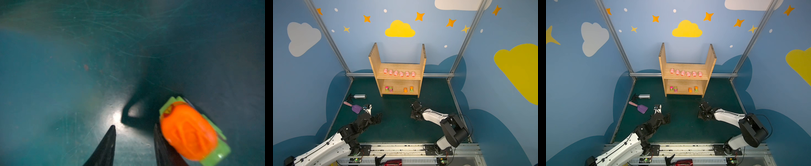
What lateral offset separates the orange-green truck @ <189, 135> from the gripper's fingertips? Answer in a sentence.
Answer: The left/right displacement of the orange-green truck @ <189, 135> relative to the tool tip is 3.4 cm right.
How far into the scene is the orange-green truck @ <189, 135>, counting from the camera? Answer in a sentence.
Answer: The distance between the lens and the orange-green truck @ <189, 135> is 5.5 cm.
